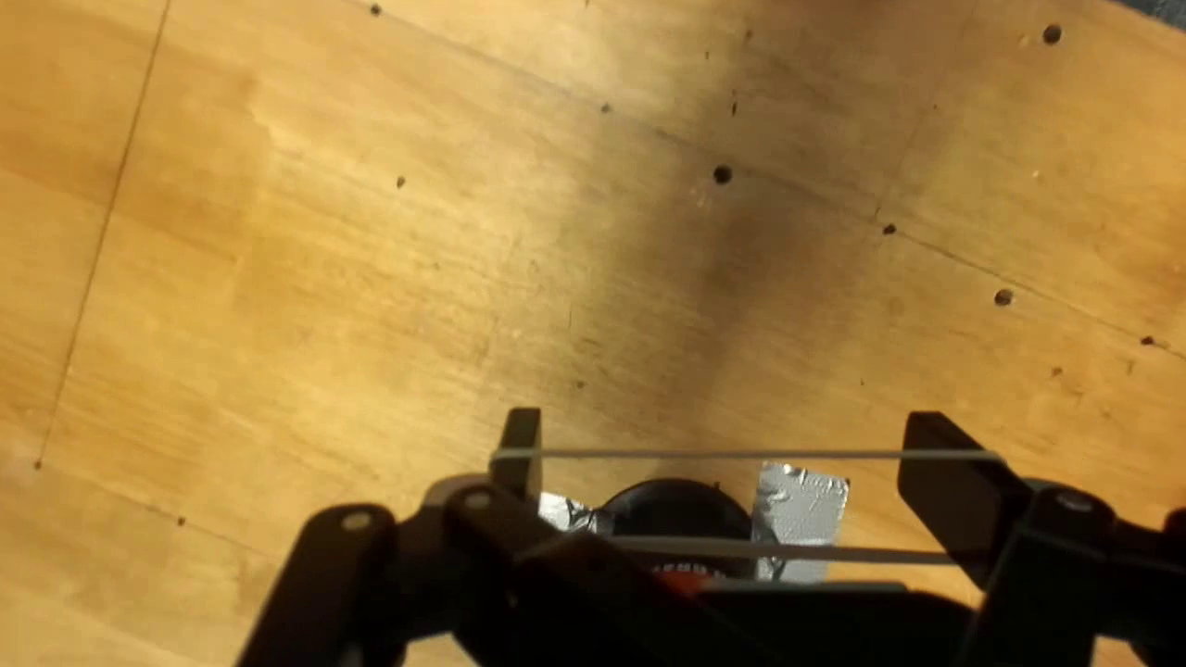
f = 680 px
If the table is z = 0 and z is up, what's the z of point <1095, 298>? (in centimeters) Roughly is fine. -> 0
